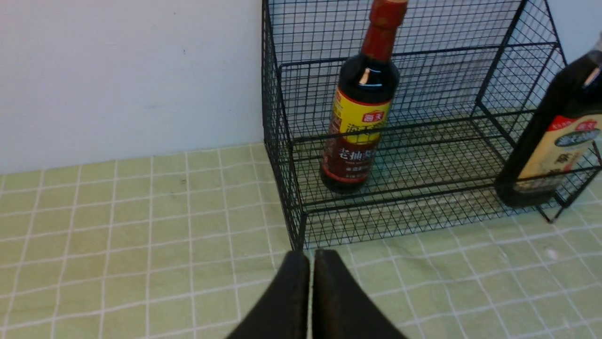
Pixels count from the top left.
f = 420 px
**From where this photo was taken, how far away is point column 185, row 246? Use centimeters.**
51 cm

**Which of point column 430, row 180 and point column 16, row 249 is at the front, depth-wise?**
point column 16, row 249

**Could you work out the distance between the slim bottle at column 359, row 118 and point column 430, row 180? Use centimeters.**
24 cm

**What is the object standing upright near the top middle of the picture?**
A dark bottle with a red and yellow label

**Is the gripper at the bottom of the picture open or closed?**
Closed

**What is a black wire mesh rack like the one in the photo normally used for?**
Holding or storing items

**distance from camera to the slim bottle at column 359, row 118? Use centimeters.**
42 cm

